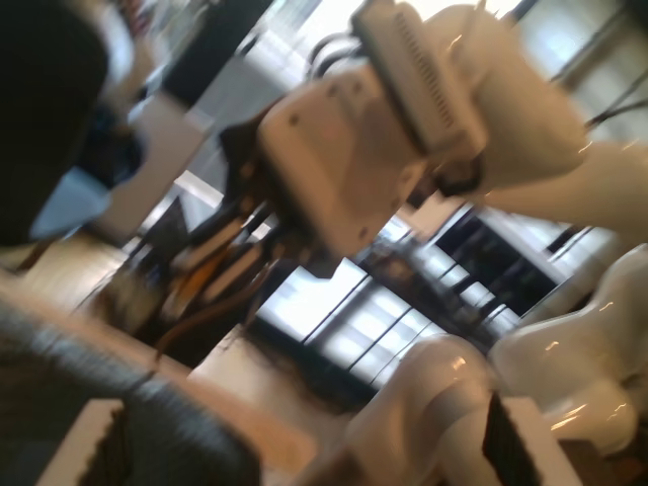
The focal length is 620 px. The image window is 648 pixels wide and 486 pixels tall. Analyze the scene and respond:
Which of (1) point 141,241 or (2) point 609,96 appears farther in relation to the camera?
(2) point 609,96

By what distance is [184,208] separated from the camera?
2.415m

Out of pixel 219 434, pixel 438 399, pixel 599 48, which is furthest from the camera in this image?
pixel 599 48

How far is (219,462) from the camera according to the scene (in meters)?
0.637

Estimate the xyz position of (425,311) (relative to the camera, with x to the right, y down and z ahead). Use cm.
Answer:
(41.0, 26.0, 252.1)

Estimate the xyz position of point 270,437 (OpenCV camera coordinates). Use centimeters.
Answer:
(-7.9, 27.7, 90.4)

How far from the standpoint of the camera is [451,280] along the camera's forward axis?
8.789ft

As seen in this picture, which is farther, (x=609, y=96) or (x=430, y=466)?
(x=609, y=96)

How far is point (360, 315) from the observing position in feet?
10.625

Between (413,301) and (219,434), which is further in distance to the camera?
(413,301)

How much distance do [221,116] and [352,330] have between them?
4.317 ft

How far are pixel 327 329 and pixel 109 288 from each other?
123.4cm

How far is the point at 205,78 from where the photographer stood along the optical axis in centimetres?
257.0

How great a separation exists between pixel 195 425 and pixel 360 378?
2.815 metres

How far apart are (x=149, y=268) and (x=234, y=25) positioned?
1.025m

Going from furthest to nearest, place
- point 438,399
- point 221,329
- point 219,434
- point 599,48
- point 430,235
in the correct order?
point 599,48 > point 430,235 > point 221,329 > point 219,434 > point 438,399

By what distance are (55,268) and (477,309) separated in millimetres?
1742

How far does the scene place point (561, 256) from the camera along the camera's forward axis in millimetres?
2753

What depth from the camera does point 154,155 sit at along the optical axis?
253.6 cm

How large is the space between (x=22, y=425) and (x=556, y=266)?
2492 millimetres

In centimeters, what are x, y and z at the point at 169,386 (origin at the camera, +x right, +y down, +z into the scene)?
(-17.0, 15.2, 68.0)

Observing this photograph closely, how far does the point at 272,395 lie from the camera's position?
112.36 inches

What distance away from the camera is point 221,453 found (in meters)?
0.651
